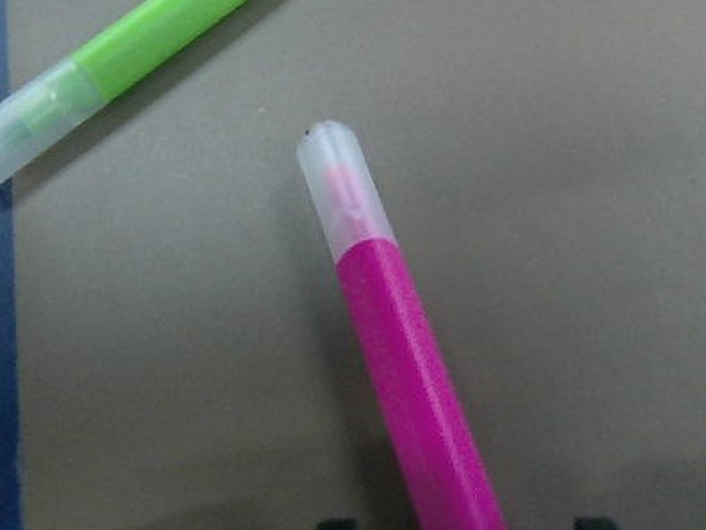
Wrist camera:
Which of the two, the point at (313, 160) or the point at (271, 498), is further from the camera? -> The point at (313, 160)
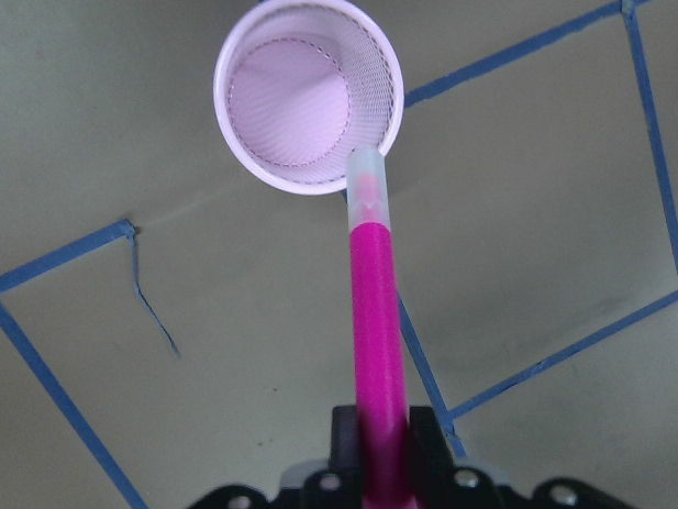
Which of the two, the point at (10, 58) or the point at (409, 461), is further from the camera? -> The point at (10, 58)
